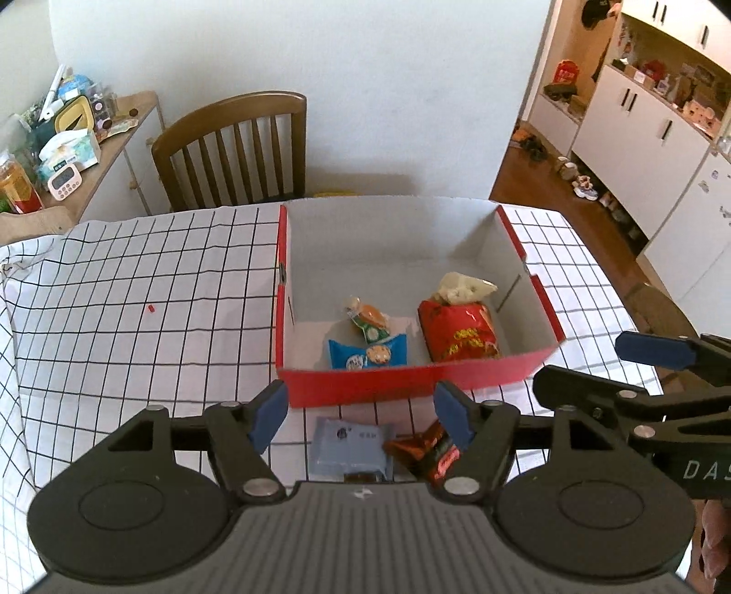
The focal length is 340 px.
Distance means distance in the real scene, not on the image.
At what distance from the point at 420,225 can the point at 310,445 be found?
298 mm

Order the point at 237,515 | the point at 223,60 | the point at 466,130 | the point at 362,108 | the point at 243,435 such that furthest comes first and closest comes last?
the point at 466,130, the point at 362,108, the point at 223,60, the point at 243,435, the point at 237,515

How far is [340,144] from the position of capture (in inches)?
43.86

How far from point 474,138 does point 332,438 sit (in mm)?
1225

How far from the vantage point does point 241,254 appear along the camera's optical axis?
1.543ft

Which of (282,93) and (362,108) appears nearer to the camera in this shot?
(282,93)

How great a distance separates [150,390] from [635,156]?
2.511 meters

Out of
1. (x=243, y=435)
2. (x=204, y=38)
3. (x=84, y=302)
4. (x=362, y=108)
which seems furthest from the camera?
(x=362, y=108)

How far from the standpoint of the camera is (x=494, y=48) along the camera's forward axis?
83.7 centimetres

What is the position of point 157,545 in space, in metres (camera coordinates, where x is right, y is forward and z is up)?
(-0.033, 0.038, -0.040)

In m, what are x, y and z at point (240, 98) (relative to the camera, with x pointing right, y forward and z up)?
(-0.321, 0.745, 0.545)

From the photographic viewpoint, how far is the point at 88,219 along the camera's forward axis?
0.513 metres

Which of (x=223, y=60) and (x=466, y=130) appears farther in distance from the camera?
(x=466, y=130)

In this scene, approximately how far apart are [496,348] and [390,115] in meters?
0.987

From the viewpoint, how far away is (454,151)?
1.199m

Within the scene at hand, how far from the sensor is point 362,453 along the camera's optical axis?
0.312 meters

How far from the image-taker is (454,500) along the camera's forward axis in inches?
2.20

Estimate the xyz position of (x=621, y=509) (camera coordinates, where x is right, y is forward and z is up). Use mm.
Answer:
(49, 42, -39)

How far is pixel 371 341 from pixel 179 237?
1.148 ft

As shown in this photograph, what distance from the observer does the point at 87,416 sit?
308 mm

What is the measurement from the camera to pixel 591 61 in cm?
176.3

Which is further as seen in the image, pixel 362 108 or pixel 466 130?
pixel 466 130

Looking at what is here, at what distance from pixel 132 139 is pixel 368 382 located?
0.880 m
